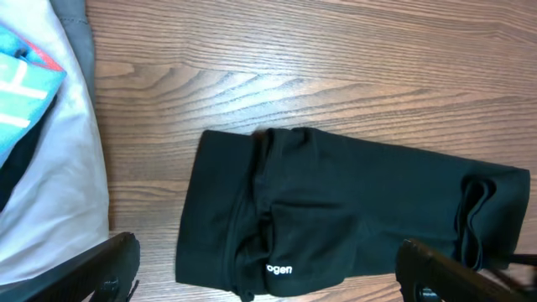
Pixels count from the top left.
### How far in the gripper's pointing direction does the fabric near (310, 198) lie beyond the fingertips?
206 mm ahead.

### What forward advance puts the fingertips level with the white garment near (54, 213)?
It's 108 mm.

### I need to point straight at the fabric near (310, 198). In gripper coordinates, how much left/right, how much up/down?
It's 51 mm right and 127 mm down.

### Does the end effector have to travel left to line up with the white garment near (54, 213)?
Yes.

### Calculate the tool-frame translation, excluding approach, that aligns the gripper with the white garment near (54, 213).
Shift 178 mm left and 73 mm down.

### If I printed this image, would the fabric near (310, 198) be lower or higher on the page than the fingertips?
In the image, the fabric near (310, 198) appears higher than the fingertips.

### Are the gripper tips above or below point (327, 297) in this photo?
In the photo, the gripper tips are above point (327, 297).

